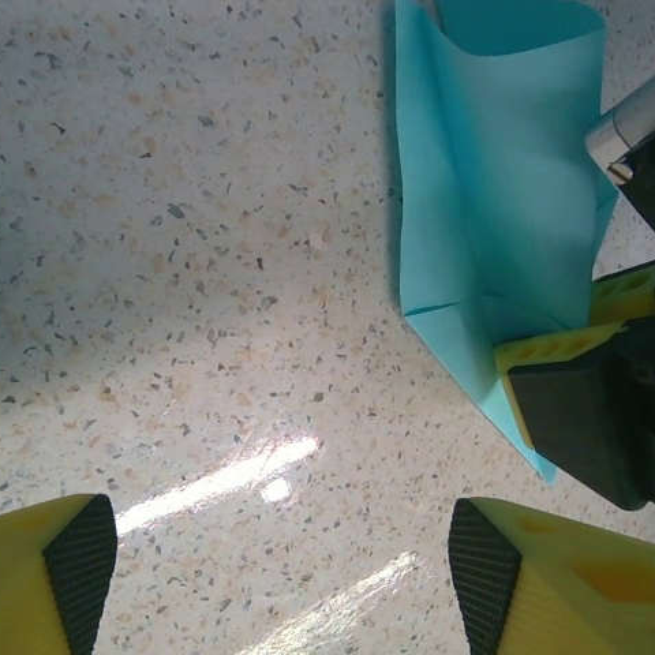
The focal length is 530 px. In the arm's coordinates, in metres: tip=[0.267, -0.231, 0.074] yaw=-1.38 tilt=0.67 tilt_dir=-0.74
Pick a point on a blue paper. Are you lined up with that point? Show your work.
Blue paper: pixel (509, 201)
Where the gripper would land if lowered straight down: (159, 431)
Gap right in the image: about 0.123 m
Gap up in the image: about 0.069 m
Image right, in the arm's axes = (cos(yaw), sin(yaw)) = (cos(-1.38), sin(-1.38)) = (0.190, -0.982)
Image up, in the arm's axes = (-sin(yaw), cos(yaw)) = (0.982, 0.190)
Move = gap right * image right + gap up * image up = 0.123 * (0.190, -0.982) + 0.069 * (0.982, 0.190) = (0.091, -0.108) m
Target = tip + move = (0.267, -0.231) + (0.091, -0.108) = (0.358, -0.339) m
Distance to move = sqrt(0.091^2 + (-0.108)^2) = 0.141 m
Lined up (within 0.02 m)? 0.141 >= 0.02, so no
